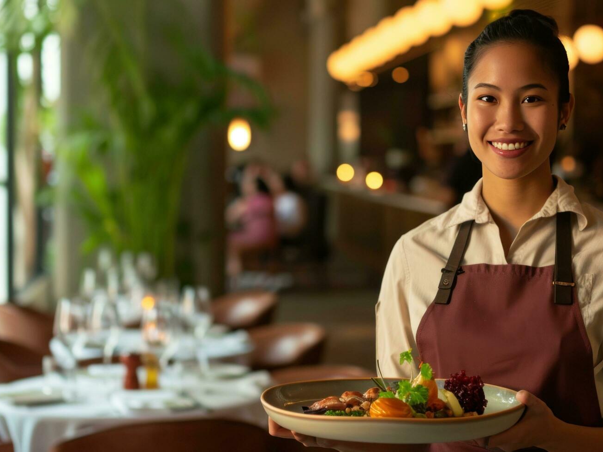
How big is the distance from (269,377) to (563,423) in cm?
256

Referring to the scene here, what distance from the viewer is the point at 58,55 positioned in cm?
738

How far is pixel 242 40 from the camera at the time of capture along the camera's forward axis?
1915 cm

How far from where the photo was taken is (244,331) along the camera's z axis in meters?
5.14

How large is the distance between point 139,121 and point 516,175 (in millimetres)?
5424

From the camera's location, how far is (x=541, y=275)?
143cm

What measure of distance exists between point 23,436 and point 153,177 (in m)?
3.53

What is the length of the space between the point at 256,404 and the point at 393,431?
7.29ft

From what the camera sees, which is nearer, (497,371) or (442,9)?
(497,371)

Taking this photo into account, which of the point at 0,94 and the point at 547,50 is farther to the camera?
the point at 0,94

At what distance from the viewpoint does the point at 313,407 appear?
1.35 metres

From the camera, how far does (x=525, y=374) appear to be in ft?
4.60

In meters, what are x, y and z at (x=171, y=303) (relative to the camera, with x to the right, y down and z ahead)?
(-0.63, 0.38, 4.55)

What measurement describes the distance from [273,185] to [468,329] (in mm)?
12751

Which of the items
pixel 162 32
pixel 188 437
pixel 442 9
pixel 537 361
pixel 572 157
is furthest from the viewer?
pixel 572 157

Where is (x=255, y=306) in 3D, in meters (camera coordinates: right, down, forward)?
(-0.29, 0.50, 5.76)

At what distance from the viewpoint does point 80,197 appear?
667 centimetres

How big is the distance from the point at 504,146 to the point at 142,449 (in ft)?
5.27

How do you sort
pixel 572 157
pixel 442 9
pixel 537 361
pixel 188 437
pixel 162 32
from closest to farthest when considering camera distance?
pixel 537 361 → pixel 188 437 → pixel 162 32 → pixel 442 9 → pixel 572 157

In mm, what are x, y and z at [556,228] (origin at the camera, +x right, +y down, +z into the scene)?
(398, 4, 1443)

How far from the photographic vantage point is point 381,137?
728 inches

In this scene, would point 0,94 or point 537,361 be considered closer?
point 537,361

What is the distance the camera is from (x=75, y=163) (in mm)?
6517
